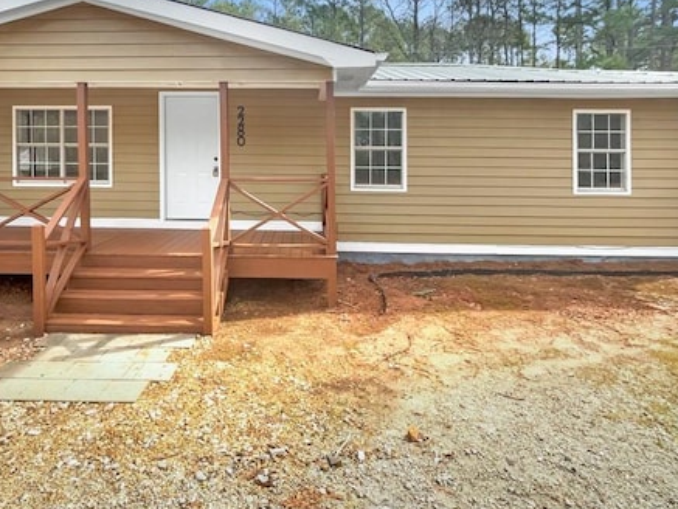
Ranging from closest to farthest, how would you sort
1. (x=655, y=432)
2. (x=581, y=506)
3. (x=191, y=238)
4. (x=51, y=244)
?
(x=581, y=506), (x=655, y=432), (x=51, y=244), (x=191, y=238)

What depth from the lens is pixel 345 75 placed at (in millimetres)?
6576

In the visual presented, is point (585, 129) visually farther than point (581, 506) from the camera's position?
Yes

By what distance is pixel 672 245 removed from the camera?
886 cm

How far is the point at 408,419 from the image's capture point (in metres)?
3.66

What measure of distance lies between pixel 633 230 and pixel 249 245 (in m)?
5.99

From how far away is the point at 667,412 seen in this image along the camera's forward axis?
394cm

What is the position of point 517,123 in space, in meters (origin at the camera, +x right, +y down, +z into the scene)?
(2.67, -2.00, 8.50)

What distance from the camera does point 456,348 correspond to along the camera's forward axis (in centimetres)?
510

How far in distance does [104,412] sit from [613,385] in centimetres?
369

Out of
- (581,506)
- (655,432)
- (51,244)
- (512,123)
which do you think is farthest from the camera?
(512,123)

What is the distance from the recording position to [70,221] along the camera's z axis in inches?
219

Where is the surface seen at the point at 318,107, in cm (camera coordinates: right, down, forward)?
(-33, -224, 822)

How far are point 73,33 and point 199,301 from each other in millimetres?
3267

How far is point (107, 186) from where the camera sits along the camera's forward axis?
8.16m

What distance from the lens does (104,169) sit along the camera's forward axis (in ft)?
26.9

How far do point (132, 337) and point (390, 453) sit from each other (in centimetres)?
289

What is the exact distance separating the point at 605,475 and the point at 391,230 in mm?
5669

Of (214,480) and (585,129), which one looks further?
(585,129)

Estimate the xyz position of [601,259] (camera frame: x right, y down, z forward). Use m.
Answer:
(3.97, 0.06, 8.82)

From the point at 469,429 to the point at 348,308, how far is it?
2822mm

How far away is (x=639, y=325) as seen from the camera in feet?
19.5
